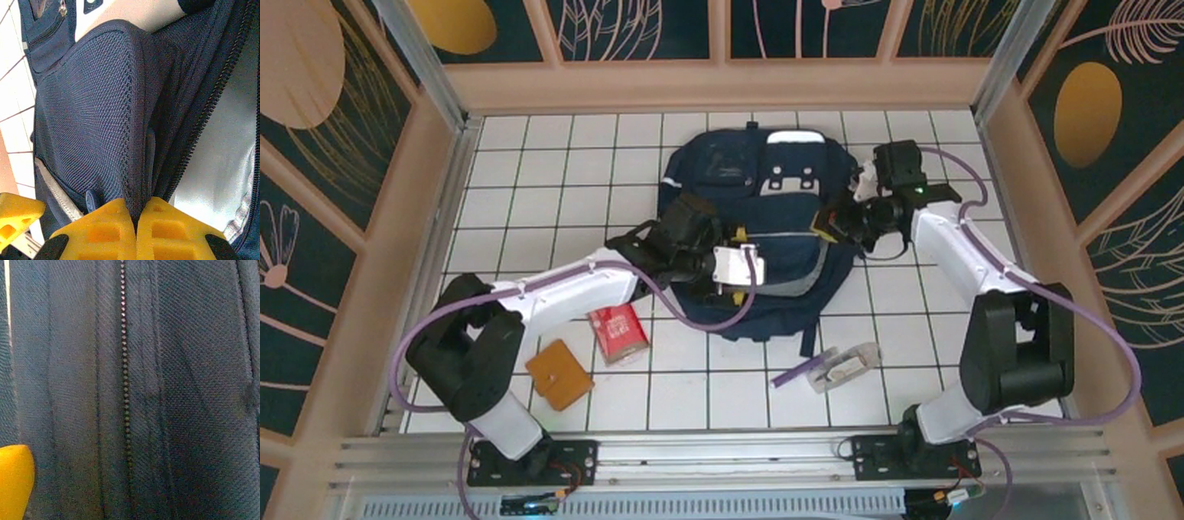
TCP aim correction toward the closed zipper located at [124, 345]: left 1.2 centimetres and up 3.4 centimetres
fingertips to the closed zipper located at [124, 345] along approach axis: 1.4 centimetres
